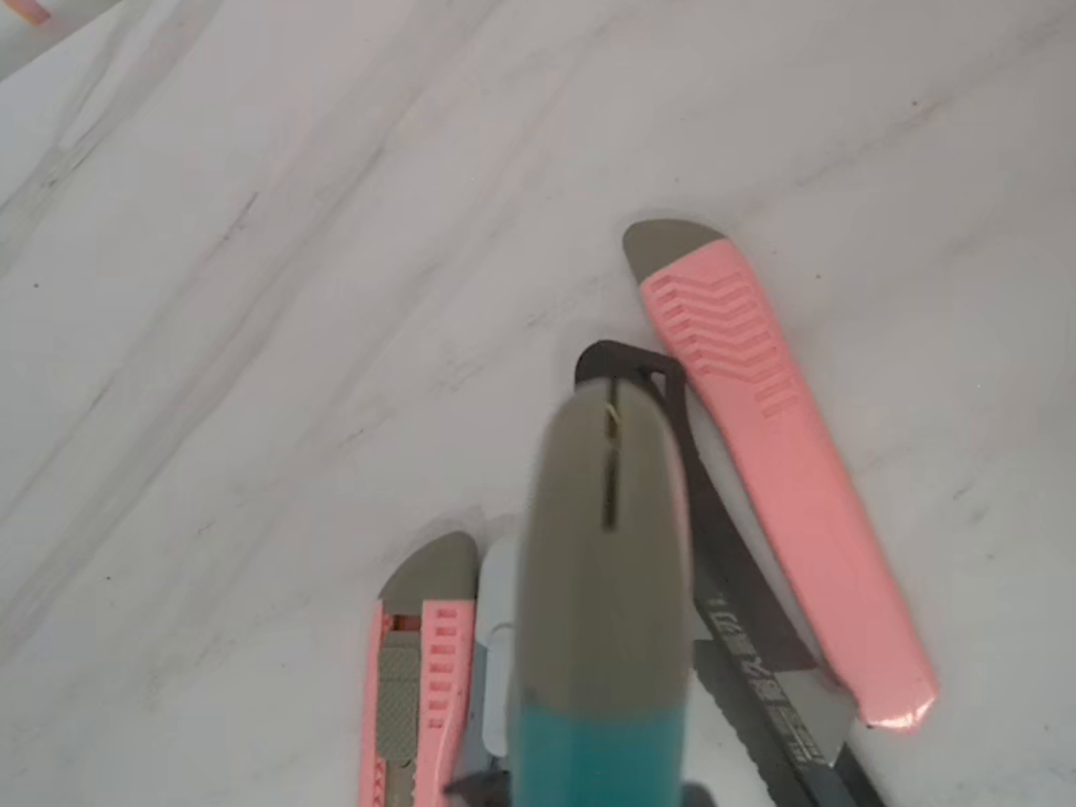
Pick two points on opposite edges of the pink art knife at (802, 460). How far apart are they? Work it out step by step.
True size ≈ 2.8 cm
Opposite edges: (747, 489), (834, 445)
Size in the image = √((834 - 747)² + (489 - 445)²) = 97 px
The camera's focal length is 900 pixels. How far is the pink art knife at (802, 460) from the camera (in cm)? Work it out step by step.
Distance = focal length · true size / size in the image = 900 · 2.8 / 97 = 26.0 cm
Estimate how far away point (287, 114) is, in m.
0.364
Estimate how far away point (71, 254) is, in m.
0.378
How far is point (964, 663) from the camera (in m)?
0.248
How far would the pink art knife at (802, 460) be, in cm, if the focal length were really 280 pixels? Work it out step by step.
Distance = focal length · true size / size in the image = 280 · 2.8 / 97 = 8.1 cm
